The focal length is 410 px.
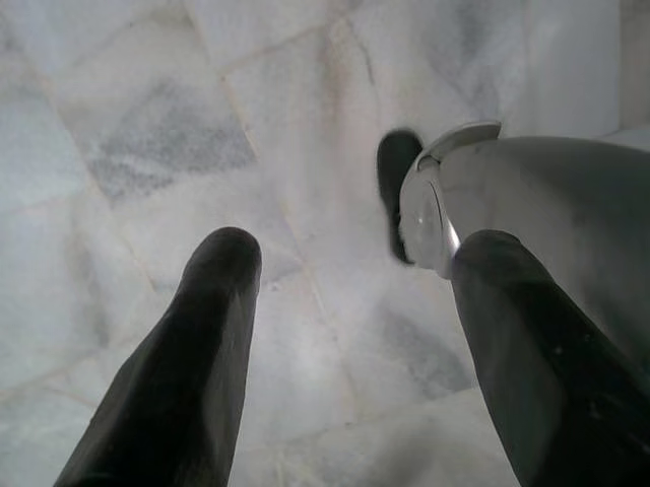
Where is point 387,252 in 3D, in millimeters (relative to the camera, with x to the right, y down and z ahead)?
(94, 7, 596)

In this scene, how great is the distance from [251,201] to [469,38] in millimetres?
372

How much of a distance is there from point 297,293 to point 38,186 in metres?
0.424

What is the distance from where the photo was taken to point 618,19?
515 mm

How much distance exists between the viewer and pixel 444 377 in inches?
24.61

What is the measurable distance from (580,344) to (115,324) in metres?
0.698

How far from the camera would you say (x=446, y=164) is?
253mm

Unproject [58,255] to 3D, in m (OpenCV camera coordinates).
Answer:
(-0.413, 0.012, 0.631)

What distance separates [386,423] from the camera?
2.125 ft

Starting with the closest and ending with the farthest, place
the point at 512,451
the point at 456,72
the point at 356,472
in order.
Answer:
the point at 512,451 → the point at 456,72 → the point at 356,472

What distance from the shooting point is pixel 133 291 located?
0.632 m

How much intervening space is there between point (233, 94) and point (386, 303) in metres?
0.375

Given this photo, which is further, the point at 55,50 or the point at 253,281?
the point at 55,50

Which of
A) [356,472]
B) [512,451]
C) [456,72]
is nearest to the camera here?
[512,451]

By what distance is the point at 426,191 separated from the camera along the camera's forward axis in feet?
0.906

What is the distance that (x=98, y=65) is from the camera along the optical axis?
570 mm

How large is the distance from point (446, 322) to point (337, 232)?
21.1 cm

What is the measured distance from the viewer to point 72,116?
1.920 ft

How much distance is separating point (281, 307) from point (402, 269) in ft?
0.632

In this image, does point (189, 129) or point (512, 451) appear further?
point (189, 129)

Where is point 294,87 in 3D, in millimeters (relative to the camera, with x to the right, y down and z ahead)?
(-40, -222, 561)

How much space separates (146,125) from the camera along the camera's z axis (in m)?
0.582

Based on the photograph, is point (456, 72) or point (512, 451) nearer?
point (512, 451)
